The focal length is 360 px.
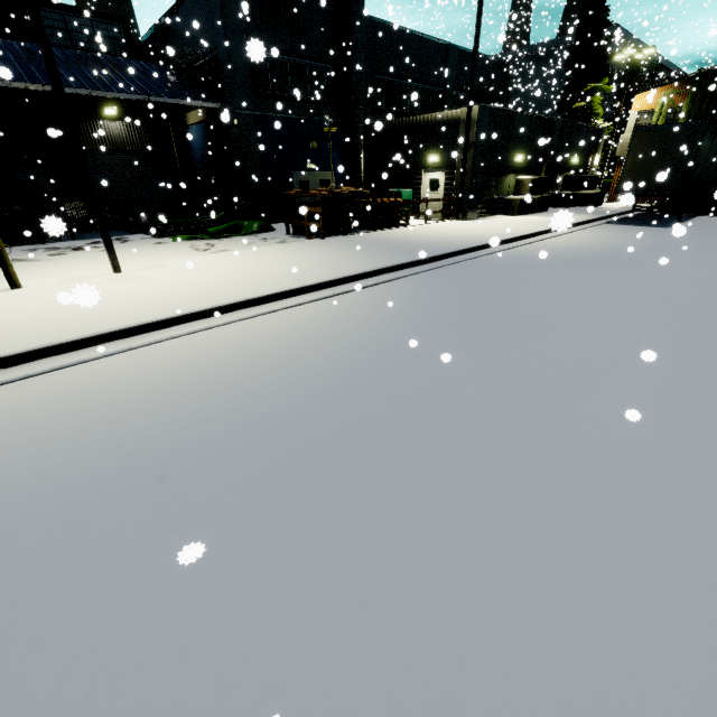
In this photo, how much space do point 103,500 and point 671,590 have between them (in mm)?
4291

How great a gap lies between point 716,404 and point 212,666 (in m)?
5.56

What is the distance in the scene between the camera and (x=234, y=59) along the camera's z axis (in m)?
16.2

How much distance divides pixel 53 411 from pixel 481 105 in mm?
19514

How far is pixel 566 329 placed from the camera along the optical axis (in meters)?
6.23

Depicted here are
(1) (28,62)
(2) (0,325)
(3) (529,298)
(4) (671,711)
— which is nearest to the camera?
(4) (671,711)

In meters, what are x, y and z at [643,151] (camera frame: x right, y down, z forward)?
(13.35, -9.68, 16.78)

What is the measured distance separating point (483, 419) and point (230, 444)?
8.96ft

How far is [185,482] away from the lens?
3.23 m

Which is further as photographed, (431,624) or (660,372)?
(660,372)

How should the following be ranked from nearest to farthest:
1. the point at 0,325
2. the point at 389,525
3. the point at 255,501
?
the point at 389,525 → the point at 255,501 → the point at 0,325

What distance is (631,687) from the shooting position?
190cm

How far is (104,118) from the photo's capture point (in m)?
19.5

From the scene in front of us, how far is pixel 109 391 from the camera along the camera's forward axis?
4652 mm

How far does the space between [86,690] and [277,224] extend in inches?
795

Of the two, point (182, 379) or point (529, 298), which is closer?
point (182, 379)

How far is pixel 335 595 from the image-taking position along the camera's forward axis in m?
2.36

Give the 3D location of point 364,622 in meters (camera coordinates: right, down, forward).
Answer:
(0.04, 1.63, 2.21)

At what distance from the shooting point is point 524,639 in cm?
211

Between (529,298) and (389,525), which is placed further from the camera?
(529,298)

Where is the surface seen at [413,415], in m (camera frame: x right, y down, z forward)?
(0.63, 0.64, 4.09)

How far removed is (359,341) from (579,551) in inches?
160

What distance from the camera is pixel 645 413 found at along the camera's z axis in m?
4.03
